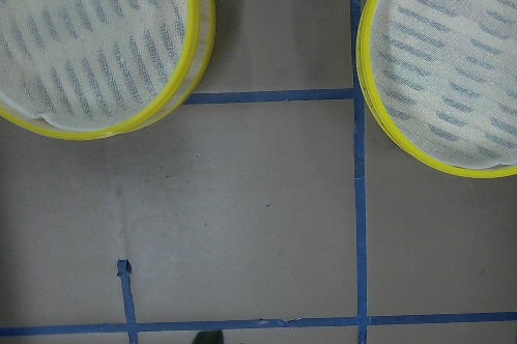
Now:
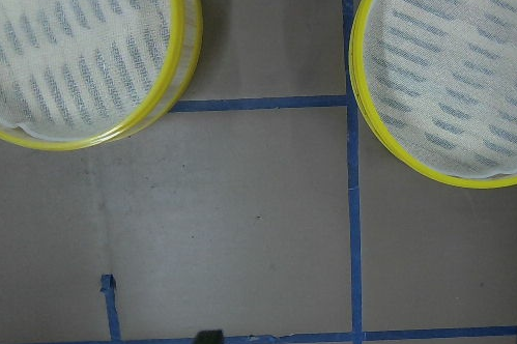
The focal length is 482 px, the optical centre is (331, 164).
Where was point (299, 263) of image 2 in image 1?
[307, 250]
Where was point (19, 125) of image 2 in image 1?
[41, 116]
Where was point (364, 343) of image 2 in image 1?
[369, 327]
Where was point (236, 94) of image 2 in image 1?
[248, 87]
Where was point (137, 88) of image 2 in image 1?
[154, 81]
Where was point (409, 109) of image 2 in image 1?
[414, 102]
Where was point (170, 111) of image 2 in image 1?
[185, 103]
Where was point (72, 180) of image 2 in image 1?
[90, 169]
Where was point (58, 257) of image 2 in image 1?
[76, 243]
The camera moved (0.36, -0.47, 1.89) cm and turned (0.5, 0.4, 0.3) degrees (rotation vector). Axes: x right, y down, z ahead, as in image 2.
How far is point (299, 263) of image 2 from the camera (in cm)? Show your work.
Match in image 1: (307, 250)
Lens distortion: small
With the camera's turn undone = (307, 250) rotated by (-0.5, -0.4, -0.3) degrees = (304, 255)
Shift in y = 255 − 263 = -8 px, too small to triangulate
Depth ≈ 47.7 cm
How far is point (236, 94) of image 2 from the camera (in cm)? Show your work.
Match in image 1: (248, 87)
Lens distortion: small
With the camera's turn undone = (248, 87) rotated by (-0.5, -0.4, -0.3) degrees = (244, 92)
Shift in x = 244 − 236 = 8 px, too small to triangulate
Depth ≈ 44.7 cm
